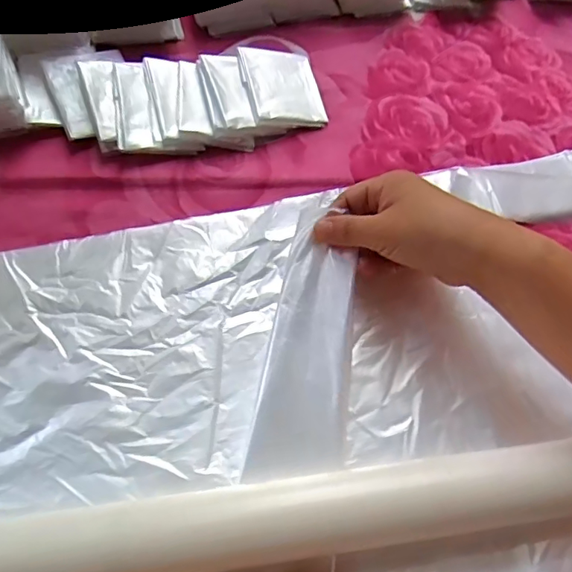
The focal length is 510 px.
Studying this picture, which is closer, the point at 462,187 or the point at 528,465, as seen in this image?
the point at 528,465

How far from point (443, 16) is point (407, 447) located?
0.421 metres

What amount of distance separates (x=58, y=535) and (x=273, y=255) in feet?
0.687

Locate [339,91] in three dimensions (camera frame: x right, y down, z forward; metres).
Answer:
(0.047, -0.171, 0.446)

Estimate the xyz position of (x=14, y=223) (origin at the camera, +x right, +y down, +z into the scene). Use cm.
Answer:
(-19.7, -4.5, 36.9)

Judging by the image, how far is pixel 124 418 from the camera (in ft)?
1.002

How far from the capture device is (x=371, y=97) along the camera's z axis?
0.446 m

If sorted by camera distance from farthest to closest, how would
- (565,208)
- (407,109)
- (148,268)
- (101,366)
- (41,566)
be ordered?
(407,109) > (565,208) > (148,268) > (101,366) > (41,566)

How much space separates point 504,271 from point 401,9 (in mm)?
345

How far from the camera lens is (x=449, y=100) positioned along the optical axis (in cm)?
45.1

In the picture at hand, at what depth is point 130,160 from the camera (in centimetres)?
40.0

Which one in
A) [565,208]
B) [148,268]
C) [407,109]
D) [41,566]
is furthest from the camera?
[407,109]

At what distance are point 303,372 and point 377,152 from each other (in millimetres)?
201

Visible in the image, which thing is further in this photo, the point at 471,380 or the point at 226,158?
the point at 226,158

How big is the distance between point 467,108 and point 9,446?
434 mm

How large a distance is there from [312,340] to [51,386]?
0.537ft

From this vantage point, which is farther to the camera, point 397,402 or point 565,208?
point 565,208

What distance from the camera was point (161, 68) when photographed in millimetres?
426

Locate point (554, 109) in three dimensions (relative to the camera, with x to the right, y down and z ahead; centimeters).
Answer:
(23.9, -15.7, 45.2)

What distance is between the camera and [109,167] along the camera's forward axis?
0.396m

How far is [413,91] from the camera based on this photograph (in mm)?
455

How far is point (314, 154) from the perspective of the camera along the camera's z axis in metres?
0.415

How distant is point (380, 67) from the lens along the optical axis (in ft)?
1.527
